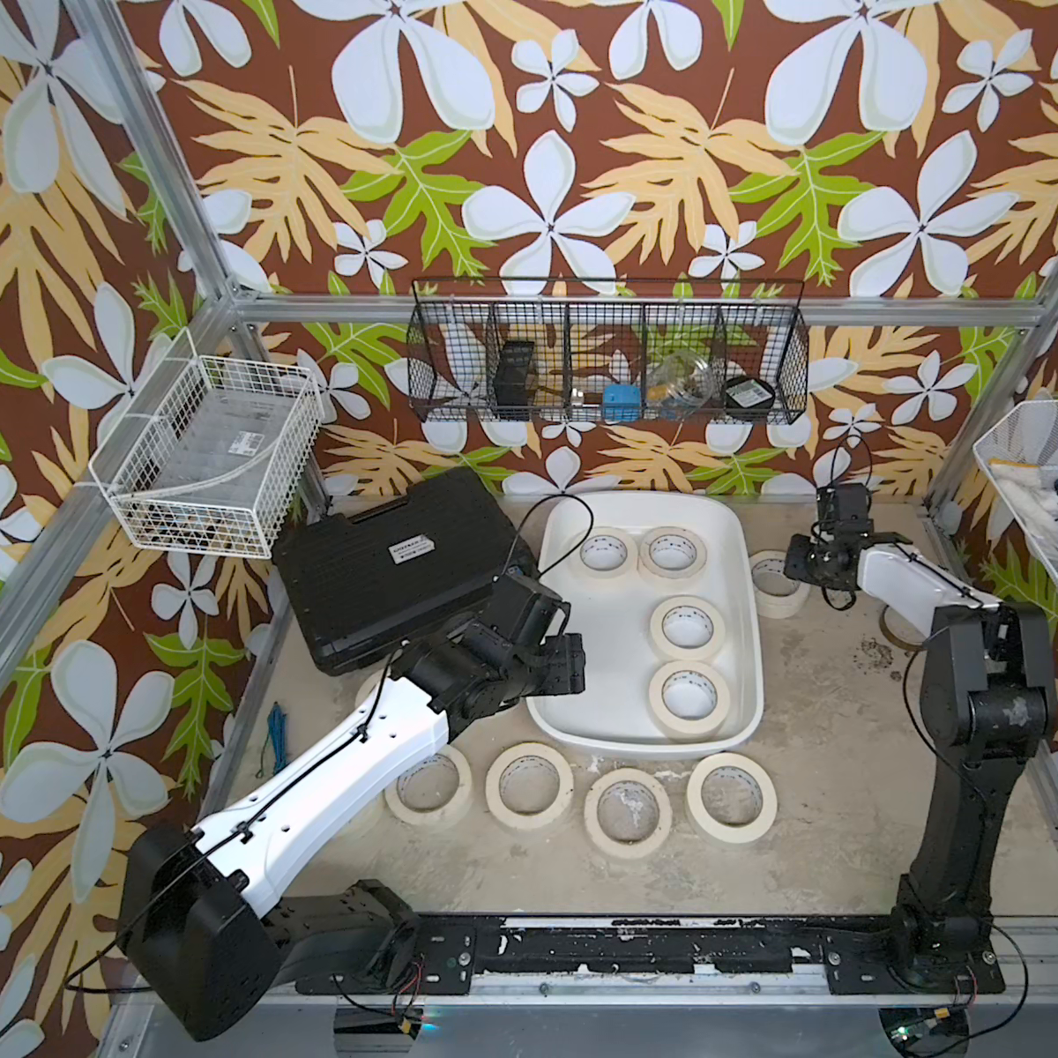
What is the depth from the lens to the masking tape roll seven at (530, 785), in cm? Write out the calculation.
Physical span ≈ 11.2 cm
Opposite edges: (493, 804), (568, 766)
Apparent span = √((568 - 493)² + (804 - 766)²) = 84 px
Focal length ≈ 650 px
Depth = focal length · physical span / apparent span = 650 · 11.2 / 84 = 86.7 cm
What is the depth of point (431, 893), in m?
0.803
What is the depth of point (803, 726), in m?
0.952
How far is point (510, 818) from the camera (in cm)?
82.3
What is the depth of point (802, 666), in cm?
100.6
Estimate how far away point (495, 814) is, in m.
0.831
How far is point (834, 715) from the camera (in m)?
0.950
